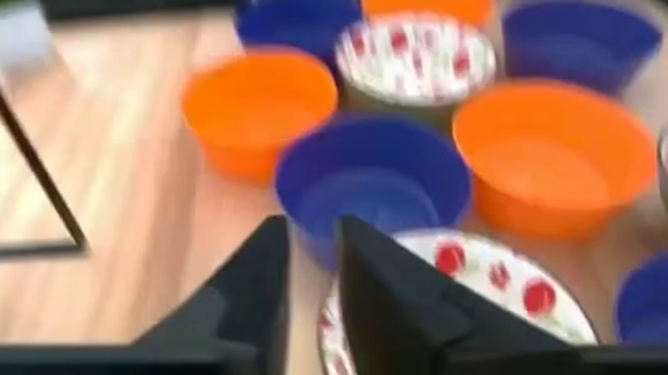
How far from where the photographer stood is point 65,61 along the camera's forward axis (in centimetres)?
53.0

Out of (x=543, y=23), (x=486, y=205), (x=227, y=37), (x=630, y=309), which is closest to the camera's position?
(x=630, y=309)

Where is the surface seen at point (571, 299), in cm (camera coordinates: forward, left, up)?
(26.8, -10.9, -5.2)

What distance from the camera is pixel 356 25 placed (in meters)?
0.496

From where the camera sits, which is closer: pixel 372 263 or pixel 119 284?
pixel 372 263

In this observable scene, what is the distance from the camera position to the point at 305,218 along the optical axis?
36.9cm

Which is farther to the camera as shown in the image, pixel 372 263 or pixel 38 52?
pixel 38 52

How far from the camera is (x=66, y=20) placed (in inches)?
23.38

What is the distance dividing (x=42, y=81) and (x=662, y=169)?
0.520 meters

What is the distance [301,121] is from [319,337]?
0.646 feet

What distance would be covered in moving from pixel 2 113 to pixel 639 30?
1.566 ft

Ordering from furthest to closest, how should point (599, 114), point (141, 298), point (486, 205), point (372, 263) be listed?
point (599, 114)
point (486, 205)
point (141, 298)
point (372, 263)

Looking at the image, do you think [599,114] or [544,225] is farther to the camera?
[599,114]

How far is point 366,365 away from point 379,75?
388 millimetres

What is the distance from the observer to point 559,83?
0.442m

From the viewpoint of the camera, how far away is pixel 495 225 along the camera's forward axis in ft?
1.198

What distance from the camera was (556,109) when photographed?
1.316ft

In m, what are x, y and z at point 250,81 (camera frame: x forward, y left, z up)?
(0.438, 0.070, 0.088)

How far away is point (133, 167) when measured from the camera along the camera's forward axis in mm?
412

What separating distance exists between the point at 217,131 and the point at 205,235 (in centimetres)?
10.2

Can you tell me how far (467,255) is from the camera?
0.955ft

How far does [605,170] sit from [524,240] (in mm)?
82

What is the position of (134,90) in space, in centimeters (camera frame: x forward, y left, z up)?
(48.9, 19.1, 9.3)
